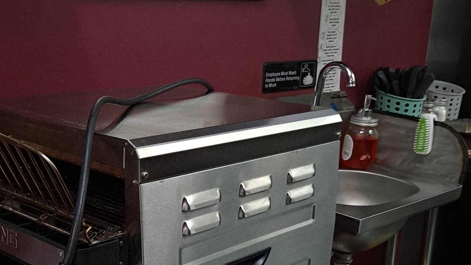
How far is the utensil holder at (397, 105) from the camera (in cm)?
189.6
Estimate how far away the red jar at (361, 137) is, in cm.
183.3
